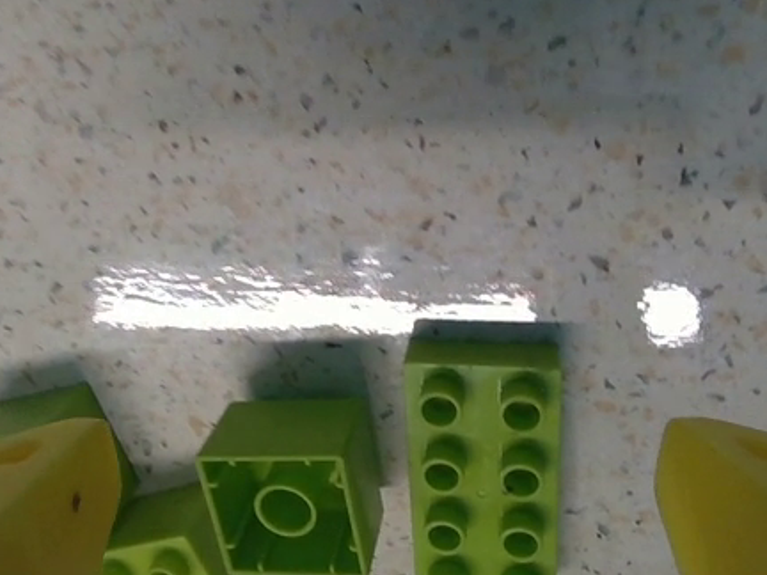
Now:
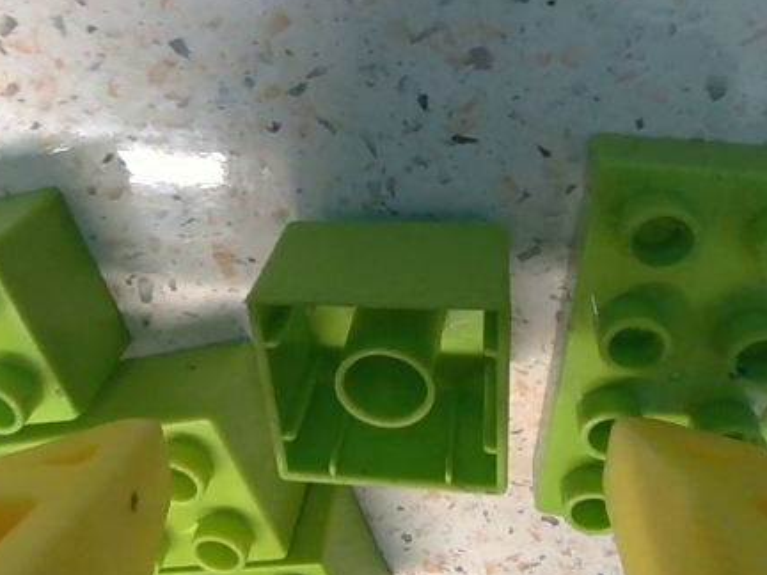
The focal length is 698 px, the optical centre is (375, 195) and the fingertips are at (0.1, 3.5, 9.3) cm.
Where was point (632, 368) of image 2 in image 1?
[444, 490]
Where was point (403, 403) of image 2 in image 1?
[298, 519]
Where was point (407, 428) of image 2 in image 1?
[303, 537]
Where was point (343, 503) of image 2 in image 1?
out of view
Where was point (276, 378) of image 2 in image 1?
[218, 507]
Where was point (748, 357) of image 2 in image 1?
[511, 480]
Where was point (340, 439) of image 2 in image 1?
[266, 547]
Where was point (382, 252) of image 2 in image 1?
[282, 422]
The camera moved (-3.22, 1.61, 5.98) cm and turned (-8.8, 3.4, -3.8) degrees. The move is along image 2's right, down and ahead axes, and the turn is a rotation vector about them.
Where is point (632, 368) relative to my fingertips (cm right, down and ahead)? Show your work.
In image 1: (444, 490)
Lens distortion: small
With the camera's turn undone = (444, 490) rotated by (8.8, -3.4, 3.8) degrees = (385, 372)
Parallax in x = 385 - 632 = -247 px
Pixels from centre = 385 - 375 = 10 px
Depth = (focal length × move right - pixels from centre × move ahead) / parallax = (698 × (-3.22) - 10 × 5.98) / (-247) = (-2247.56 - 59.8) / (-247) = -2307.36 / (-247) = 9.3 cm
Right of the camera = (x - centre x) × depth / focal length = (632 - 375) × 9.3 / 698 = 3.4 cm
Down from the camera = (y - centre y) × depth / focal length = (368 - 195) × 9.3 / 698 = 2.3 cm
Offset = (right, down, depth) - fingertips = (3.4, 2.3, 9.3) - (0.1, 3.5, 9.3) = (3.3, -1.2, 0.0) cm
If I closed now, would that point be between the fingertips? maybe
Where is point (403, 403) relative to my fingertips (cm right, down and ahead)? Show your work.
In image 1: (298, 519)
Lens distortion: small
With the camera's turn undone = (298, 519) rotated by (8.8, -3.4, 3.8) degrees = (244, 392)
Parallax in x = 244 - 403 = -159 px
Pixels from centre = 244 - 375 = -131 px
Depth = (focal length × move right - pixels from centre × move ahead) / parallax = (698 × (-3.22) - (-131) × 5.98) / (-159) = (-2247.56 - (-783.38)) / (-159) = -1464.18 / (-159) = 9.2 cm
Right of the camera = (x - centre x) × depth / focal length = (403 - 375) × 9.2 / 698 = 0.4 cm
Down from the camera = (y - centre y) × depth / focal length = (403 - 195) × 9.2 / 698 = 2.7 cm
Offset = (right, down, depth) - fingertips = (0.4, 2.7, 9.2) - (0.1, 3.5, 9.3) = (0.3, -0.8, -0.1) cm
If I closed now, would that point be between the fingertips? yes
